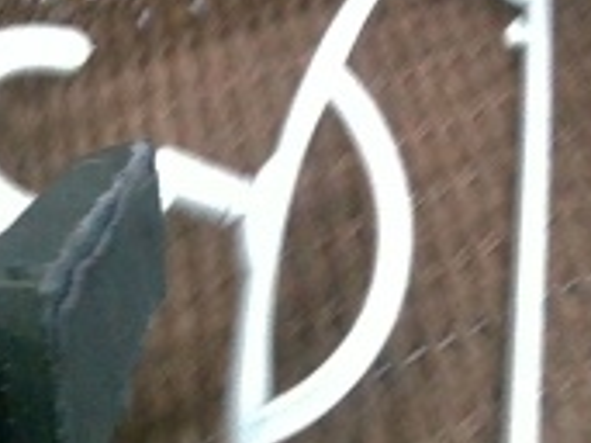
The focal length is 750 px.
Comparing the spot at (388, 420) with the spot at (126, 98), the object at greater depth is the spot at (126, 98).
Of the spot at (578, 167) and the spot at (184, 5), the one in front from the camera's view is the spot at (578, 167).
Relative to the camera, the spot at (554, 333) sits at a depth of 25.3 cm.
From where the picture was taken, the spot at (406, 70) is about 30.2 cm away.
As far as I can tell, the spot at (447, 154) is 28.5 cm from the camera.
